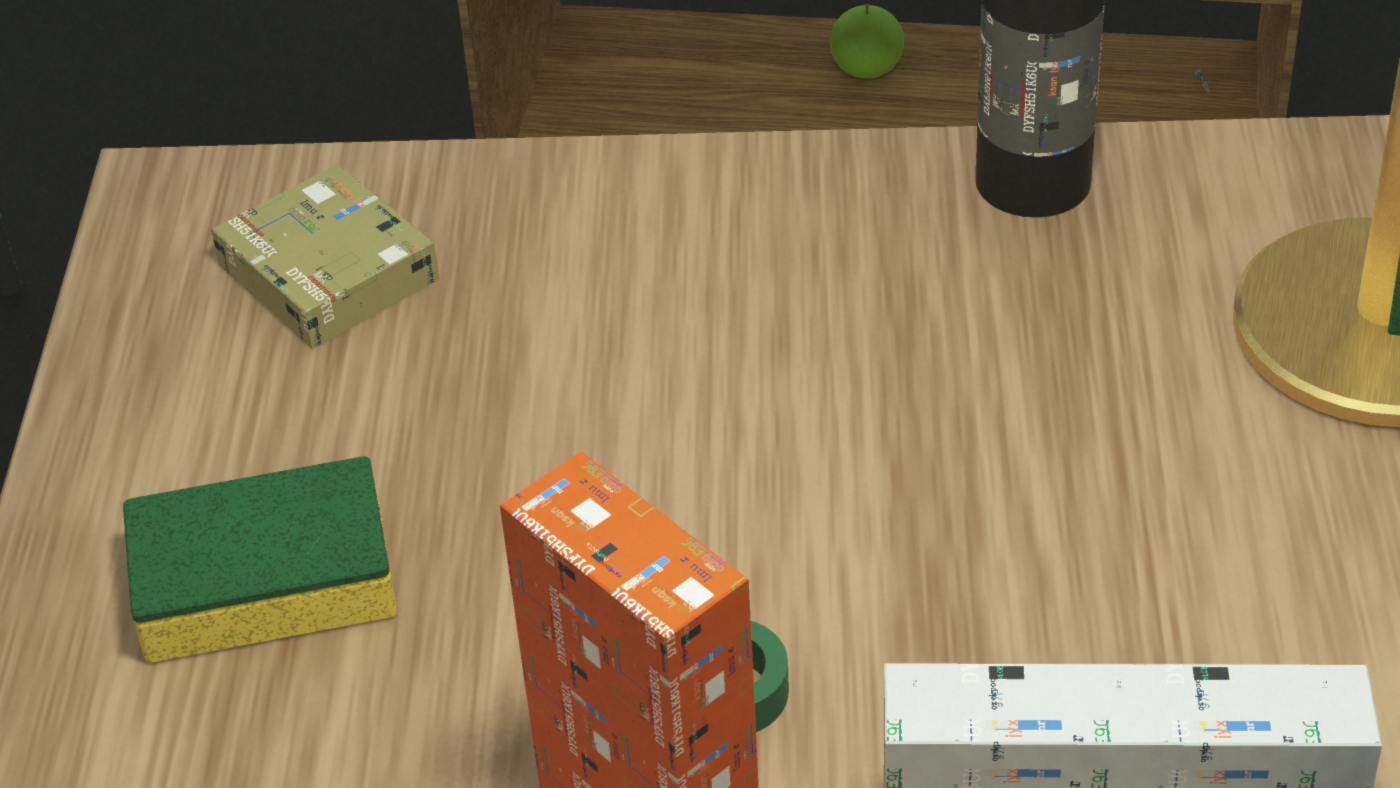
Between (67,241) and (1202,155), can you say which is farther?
(67,241)

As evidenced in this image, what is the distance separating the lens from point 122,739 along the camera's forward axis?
1.11 meters

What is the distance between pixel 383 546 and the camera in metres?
1.15

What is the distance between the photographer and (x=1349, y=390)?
1.22 meters

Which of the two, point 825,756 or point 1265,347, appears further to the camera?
point 1265,347

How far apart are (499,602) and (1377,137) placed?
1.781 feet

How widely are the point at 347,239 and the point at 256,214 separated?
5.4 cm

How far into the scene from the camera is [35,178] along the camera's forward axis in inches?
111.44

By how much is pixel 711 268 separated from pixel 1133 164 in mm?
233

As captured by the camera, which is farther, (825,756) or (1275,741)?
(825,756)

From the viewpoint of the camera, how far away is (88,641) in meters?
1.16

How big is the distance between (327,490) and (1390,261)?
50.4cm

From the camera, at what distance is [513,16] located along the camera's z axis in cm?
234.1

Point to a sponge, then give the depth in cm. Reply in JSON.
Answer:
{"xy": [257, 559], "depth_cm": 114.2}

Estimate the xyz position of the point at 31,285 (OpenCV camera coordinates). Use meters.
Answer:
(-0.693, -0.112, 2.702)

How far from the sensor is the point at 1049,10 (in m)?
1.25

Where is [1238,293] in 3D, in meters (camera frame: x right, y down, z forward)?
(0.262, -0.049, 1.270)

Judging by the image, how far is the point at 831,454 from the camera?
1.22 m
